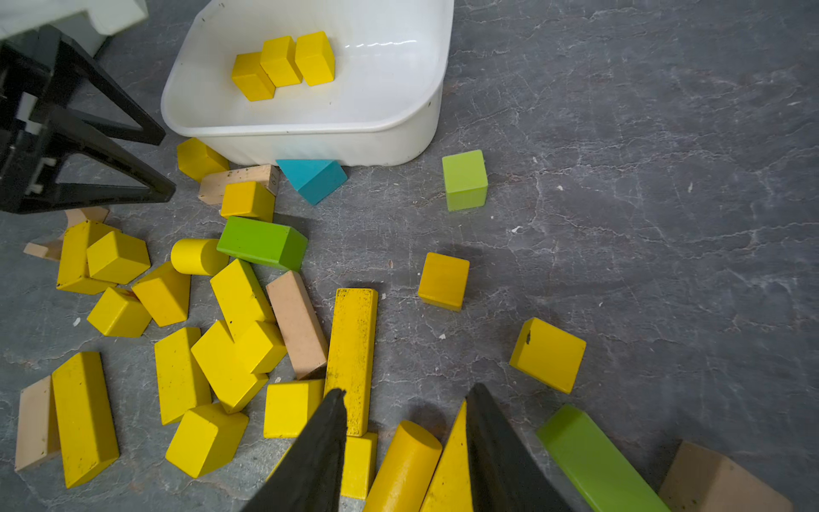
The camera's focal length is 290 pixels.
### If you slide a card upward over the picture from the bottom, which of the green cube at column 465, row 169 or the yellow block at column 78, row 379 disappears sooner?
The yellow block

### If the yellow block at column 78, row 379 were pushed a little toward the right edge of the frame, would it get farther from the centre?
No

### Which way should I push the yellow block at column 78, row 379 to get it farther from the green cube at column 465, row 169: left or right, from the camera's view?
Left

